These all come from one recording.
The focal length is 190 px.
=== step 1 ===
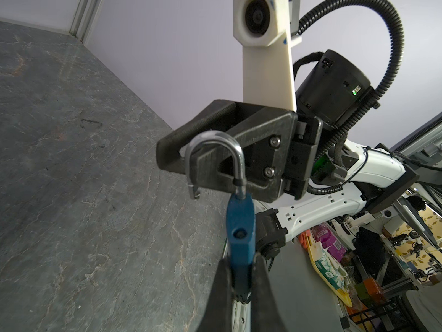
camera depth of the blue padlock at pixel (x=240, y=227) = 8.5 centimeters
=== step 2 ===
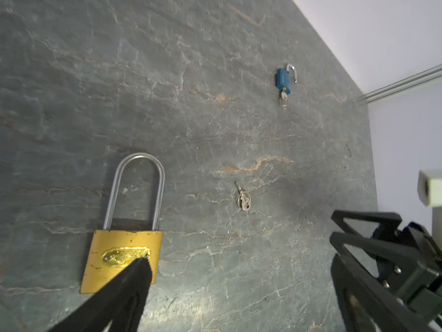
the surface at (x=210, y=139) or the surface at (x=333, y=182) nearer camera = the surface at (x=210, y=139)
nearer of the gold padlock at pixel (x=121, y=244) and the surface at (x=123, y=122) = the gold padlock at pixel (x=121, y=244)
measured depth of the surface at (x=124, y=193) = 19.2 centimeters
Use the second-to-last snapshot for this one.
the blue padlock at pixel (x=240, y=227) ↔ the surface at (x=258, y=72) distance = 10.9 centimeters
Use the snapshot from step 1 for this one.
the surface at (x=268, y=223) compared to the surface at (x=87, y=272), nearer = the surface at (x=87, y=272)
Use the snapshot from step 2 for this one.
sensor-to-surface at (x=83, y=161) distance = 17.8 centimeters
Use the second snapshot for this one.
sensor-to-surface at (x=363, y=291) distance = 6.6 centimeters
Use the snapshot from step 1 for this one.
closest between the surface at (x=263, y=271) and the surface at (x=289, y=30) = the surface at (x=263, y=271)
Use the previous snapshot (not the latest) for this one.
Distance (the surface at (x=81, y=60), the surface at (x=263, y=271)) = 71.4 centimeters
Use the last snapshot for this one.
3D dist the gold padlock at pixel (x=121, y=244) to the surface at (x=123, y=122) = 11.0 centimeters
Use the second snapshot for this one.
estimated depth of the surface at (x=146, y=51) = 22.5 centimeters
